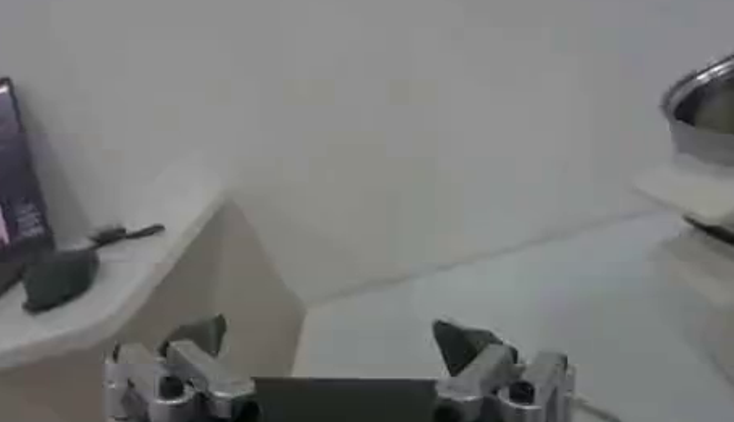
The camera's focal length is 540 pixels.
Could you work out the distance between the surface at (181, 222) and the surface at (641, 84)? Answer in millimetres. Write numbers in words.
Five hundred eighty-two millimetres.
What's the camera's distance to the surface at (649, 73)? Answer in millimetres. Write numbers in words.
Six hundred seventy-three millimetres.
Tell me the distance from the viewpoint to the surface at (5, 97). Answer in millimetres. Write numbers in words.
Seven hundred one millimetres.
